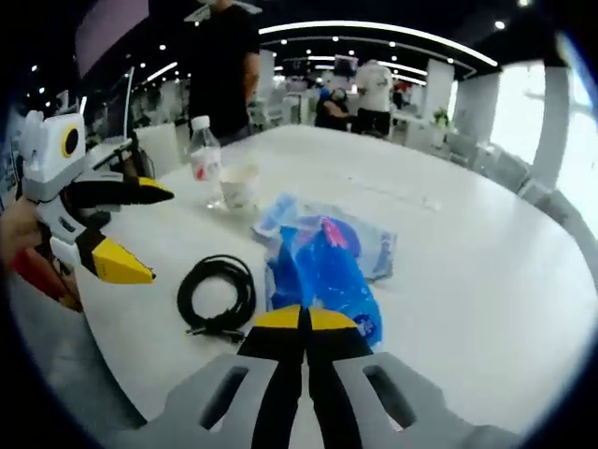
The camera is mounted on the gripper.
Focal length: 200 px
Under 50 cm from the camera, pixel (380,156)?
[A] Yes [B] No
[B] No
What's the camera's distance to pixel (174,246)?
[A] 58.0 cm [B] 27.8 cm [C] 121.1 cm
[B] 27.8 cm
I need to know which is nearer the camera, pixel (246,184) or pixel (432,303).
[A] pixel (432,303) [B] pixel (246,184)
[A] pixel (432,303)
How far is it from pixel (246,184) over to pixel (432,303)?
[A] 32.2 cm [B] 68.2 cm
[A] 32.2 cm
